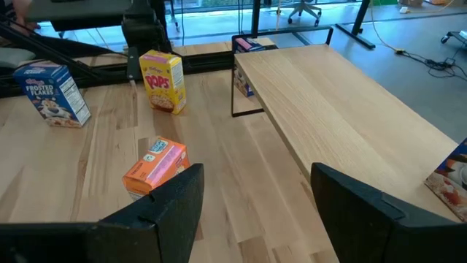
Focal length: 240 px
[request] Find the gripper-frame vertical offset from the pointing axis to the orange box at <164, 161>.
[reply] Down 3.0 inches
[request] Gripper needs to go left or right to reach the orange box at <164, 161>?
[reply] Left!
